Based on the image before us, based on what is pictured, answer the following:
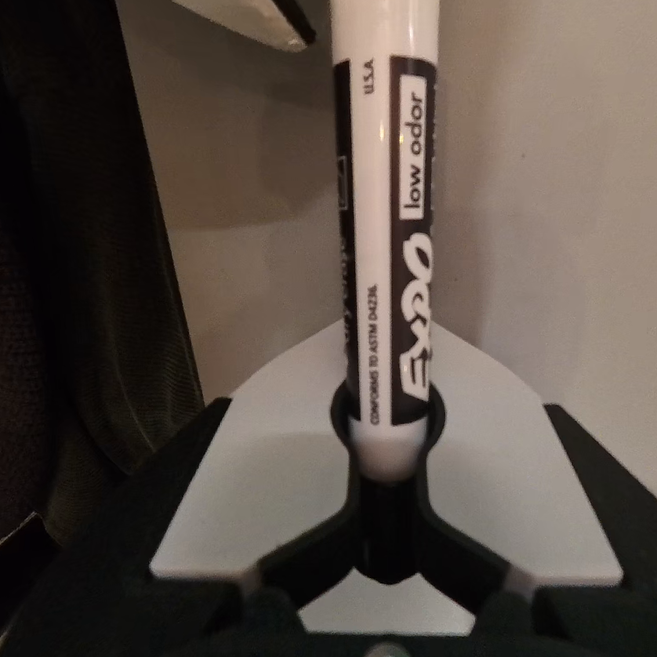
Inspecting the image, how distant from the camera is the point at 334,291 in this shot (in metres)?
0.153

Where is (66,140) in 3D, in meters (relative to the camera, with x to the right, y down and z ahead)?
(-0.101, -0.074, 0.205)

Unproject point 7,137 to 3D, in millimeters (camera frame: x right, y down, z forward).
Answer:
(-115, -69, 193)

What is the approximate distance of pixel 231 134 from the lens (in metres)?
0.148

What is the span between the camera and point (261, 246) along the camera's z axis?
0.156 meters

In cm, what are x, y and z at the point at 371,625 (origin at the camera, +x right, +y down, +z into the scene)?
(2.0, 12.7, 19.3)

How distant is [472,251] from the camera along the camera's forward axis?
0.443 feet

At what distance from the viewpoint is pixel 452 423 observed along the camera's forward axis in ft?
0.288

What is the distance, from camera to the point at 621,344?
12.9 centimetres

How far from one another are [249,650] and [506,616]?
0.031m

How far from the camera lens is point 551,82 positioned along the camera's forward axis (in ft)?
0.383

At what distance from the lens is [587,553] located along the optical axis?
0.061 m

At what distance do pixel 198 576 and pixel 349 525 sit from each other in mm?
22

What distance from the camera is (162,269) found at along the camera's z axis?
22.9cm
